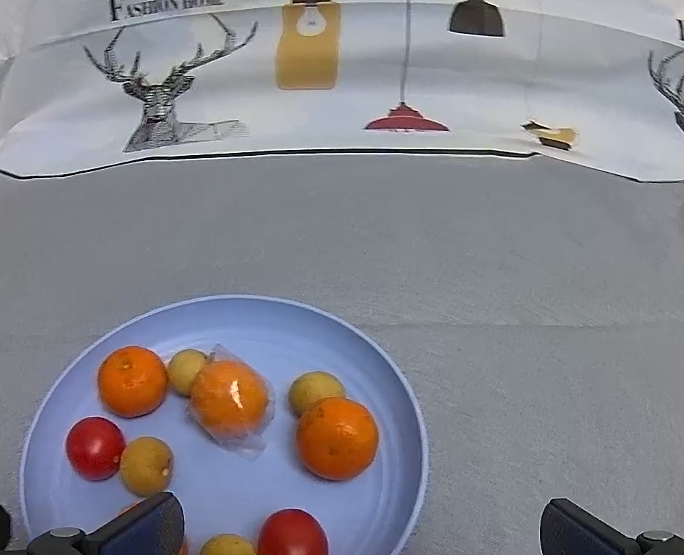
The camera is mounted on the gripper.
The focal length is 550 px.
I'm wondering how far the surface at 34,110 is from the surface at 510,161. A rough figure will do. Answer in a sentence.
That's roughly 21 inches.
Tell me which of the surface at 34,110 and the surface at 289,327 sits nearer to the lens. Answer in a sentence.
I'd say the surface at 289,327.
closer one? the surface at 520,187 / the surface at 643,376
Answer in a sentence.
The surface at 643,376 is closer to the camera.
Tell me how far into the scene the surface at 510,161 sits, measured from the camera. A rough figure will do. Tell me briefly.
Around 19 inches.
